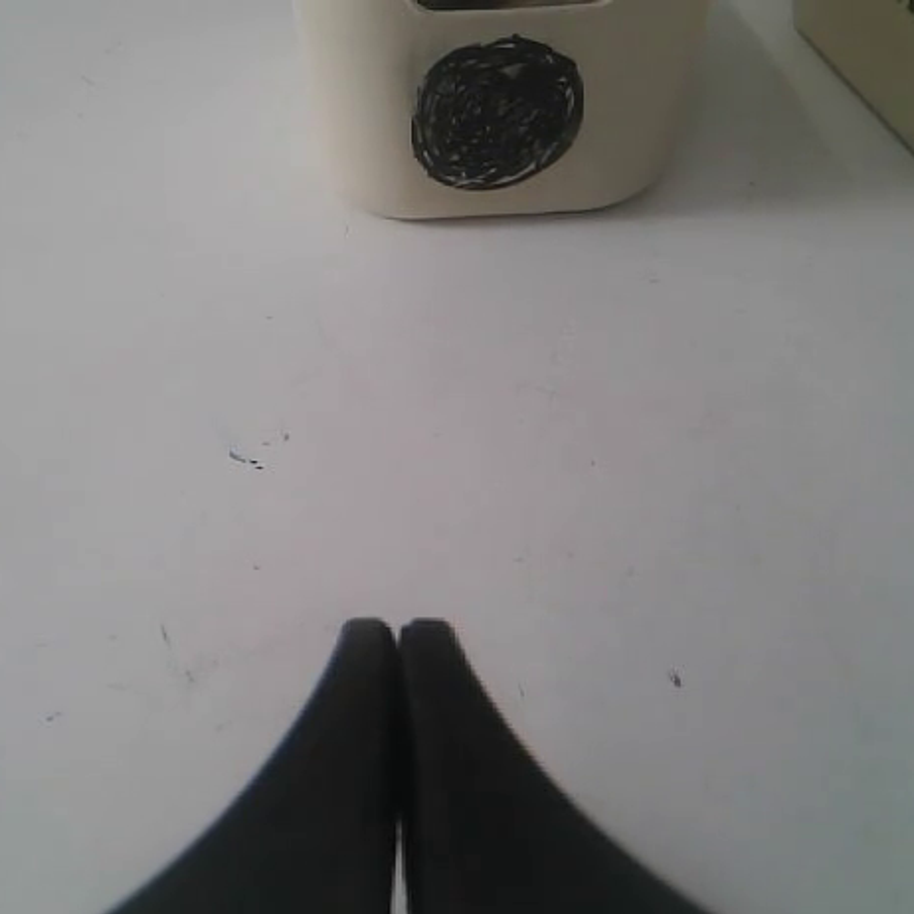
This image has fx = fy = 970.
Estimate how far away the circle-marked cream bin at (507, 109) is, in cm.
40.0
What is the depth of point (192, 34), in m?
0.59
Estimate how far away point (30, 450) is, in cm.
33.1
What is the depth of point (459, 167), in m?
0.40
